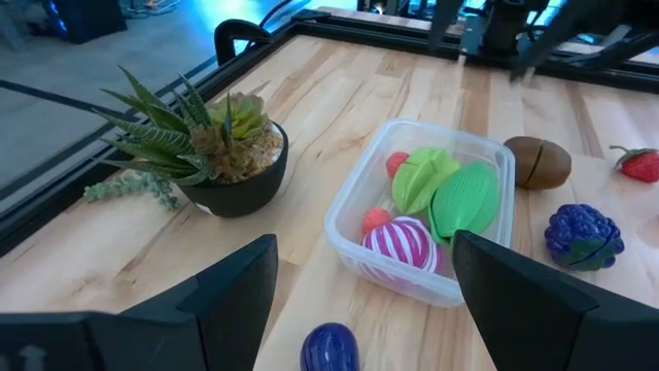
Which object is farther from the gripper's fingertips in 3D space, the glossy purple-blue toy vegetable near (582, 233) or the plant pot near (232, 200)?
the glossy purple-blue toy vegetable

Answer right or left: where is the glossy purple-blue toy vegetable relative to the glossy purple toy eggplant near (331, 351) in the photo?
right

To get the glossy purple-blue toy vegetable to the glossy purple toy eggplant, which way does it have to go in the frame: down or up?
down

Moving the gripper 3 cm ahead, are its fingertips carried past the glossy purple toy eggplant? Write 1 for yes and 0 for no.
0

